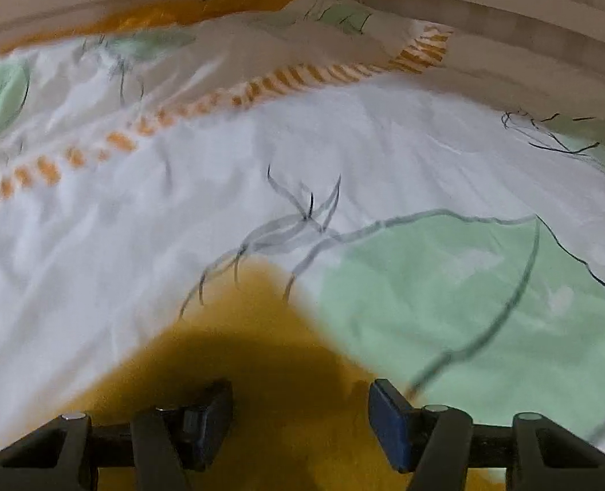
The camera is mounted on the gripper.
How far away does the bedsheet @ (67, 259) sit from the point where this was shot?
273 mm
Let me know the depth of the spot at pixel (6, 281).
250 mm
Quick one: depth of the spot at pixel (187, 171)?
385 mm
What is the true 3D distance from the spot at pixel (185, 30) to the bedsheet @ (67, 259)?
571 mm
